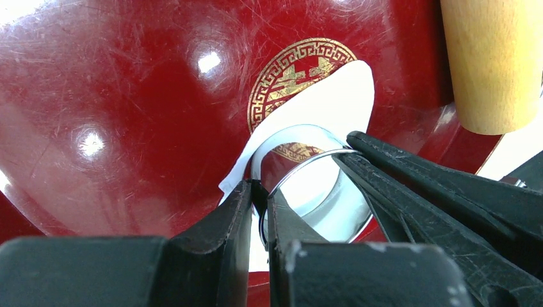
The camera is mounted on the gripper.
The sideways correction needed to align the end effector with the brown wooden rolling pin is 108 mm right.
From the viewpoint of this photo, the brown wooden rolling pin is 128 mm away.
